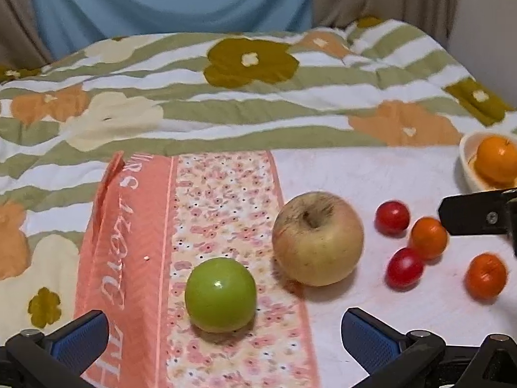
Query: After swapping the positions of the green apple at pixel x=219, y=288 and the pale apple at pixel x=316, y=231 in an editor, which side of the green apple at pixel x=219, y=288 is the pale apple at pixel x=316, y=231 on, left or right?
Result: left
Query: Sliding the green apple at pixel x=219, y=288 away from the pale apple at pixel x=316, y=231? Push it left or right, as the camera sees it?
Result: left
